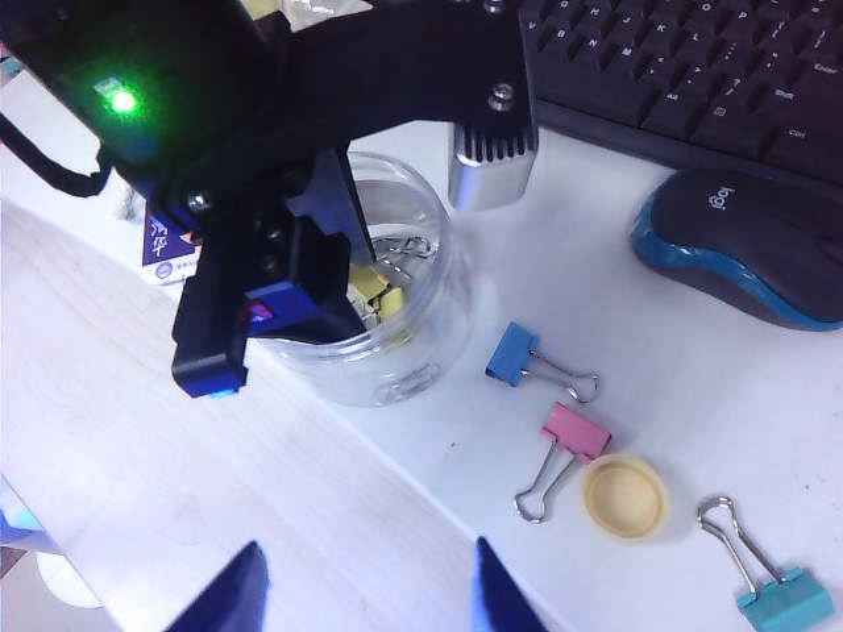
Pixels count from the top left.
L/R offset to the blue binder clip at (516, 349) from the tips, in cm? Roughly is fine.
right 5

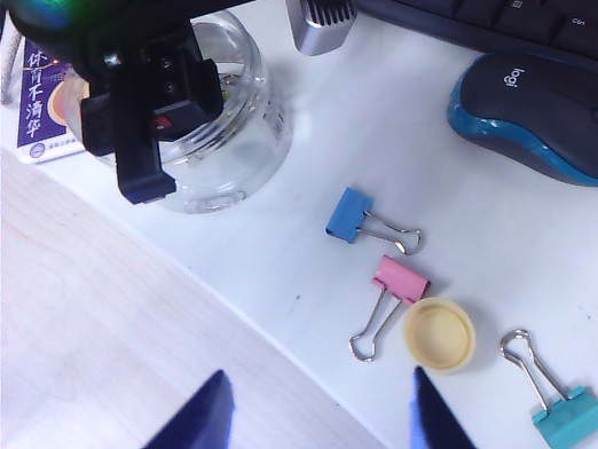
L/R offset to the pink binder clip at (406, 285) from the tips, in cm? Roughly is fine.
right 2

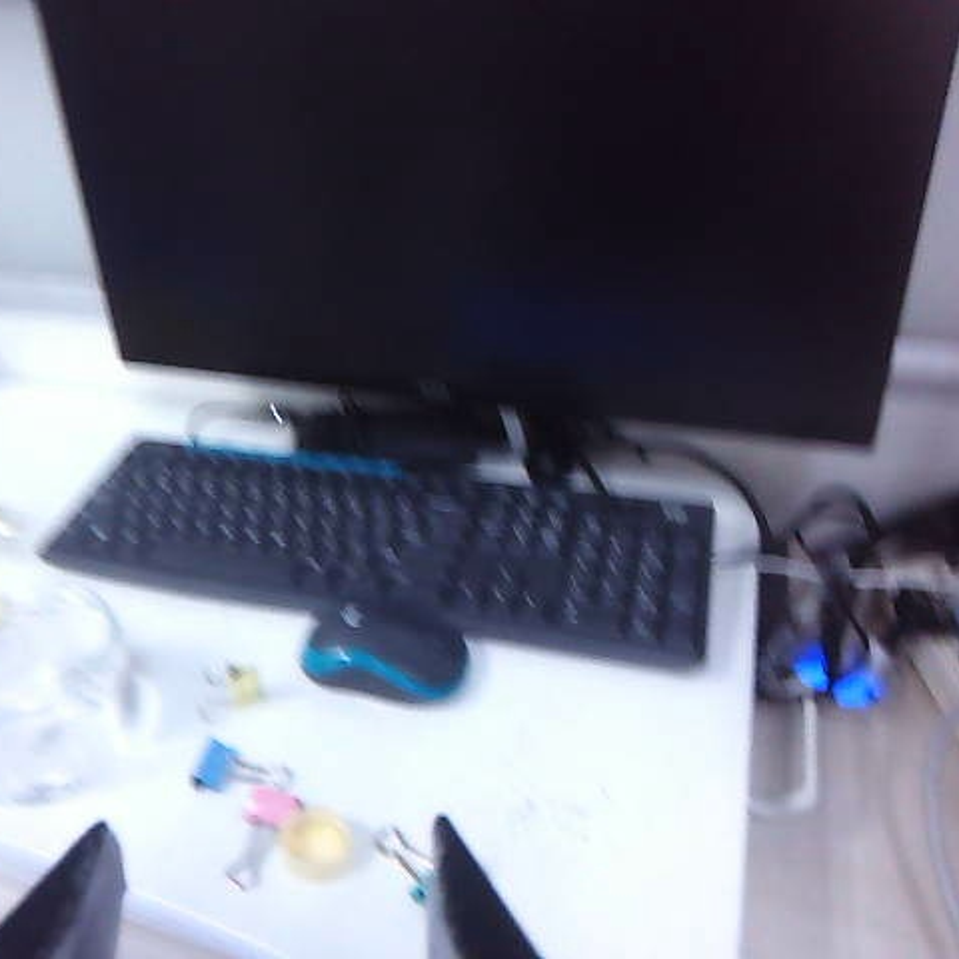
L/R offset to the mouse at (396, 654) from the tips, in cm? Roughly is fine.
right 2

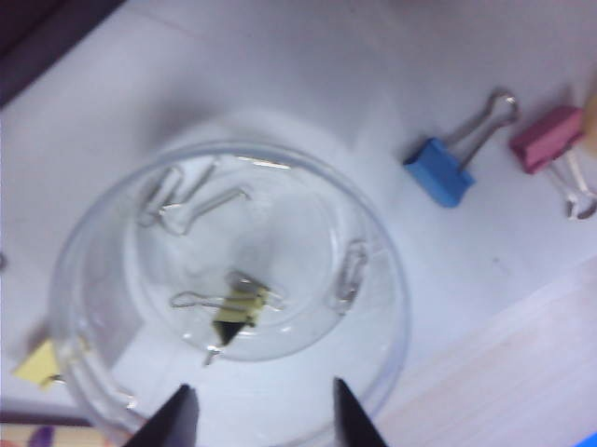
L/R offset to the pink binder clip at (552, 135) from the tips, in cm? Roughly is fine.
right 10

